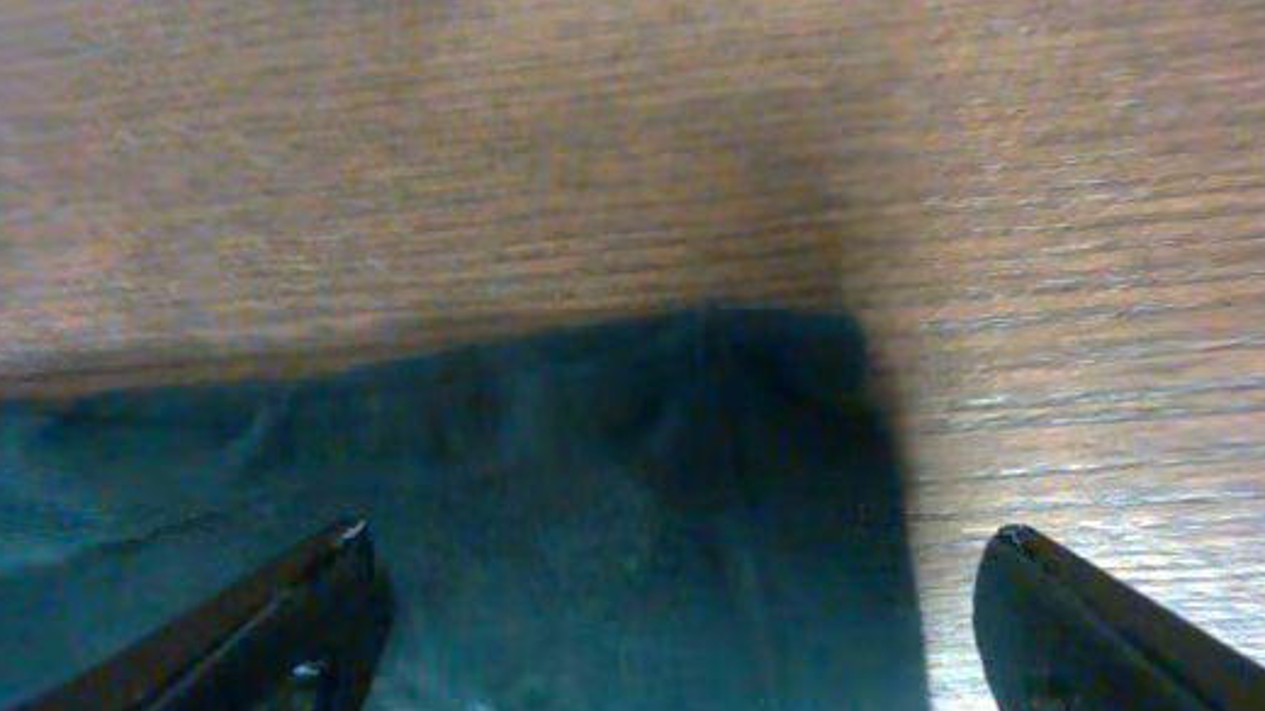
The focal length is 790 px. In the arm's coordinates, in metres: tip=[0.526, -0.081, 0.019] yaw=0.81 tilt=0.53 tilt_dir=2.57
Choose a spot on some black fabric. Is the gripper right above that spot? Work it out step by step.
Black fabric: pixel (623, 485)
Spot straight below the gripper: (696, 522)
Error right in the picture ≈ -0.012 m
Error up in the picture ≈ 0.005 m
Picture right, in the arm's axes = (cos(yaw), sin(yaw)) = (cos(0.81), sin(0.81)) = (0.689, 0.724)
Picture up, in the arm's axes = (-sin(yaw), cos(yaw)) = (-0.724, 0.689)
Move = error right × picture right + error up × picture up = -0.012 × (0.689, 0.724) + 0.005 × (-0.724, 0.689) = (-0.012, -0.005) m
Target = tip + move = (0.526, -0.081) + (-0.012, -0.005) = (0.514, -0.086) m
Distance to move = √((-0.012)² + (-0.005)²) = 0.013 m
Lined up (within 0.02 m)? 0.013 < 0.02, so yes
